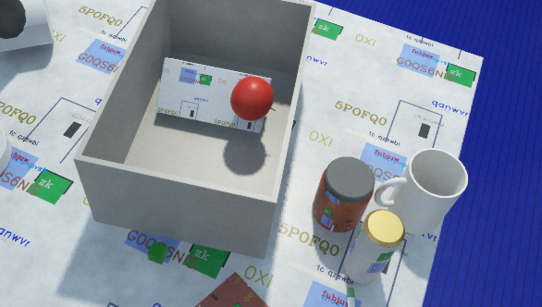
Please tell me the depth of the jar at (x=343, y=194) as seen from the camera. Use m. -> 0.759
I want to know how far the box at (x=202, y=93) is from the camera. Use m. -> 0.897
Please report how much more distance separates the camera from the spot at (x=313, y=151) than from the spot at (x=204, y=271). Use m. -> 0.138
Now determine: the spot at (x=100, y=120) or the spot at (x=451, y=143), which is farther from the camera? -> spot at (x=451, y=143)
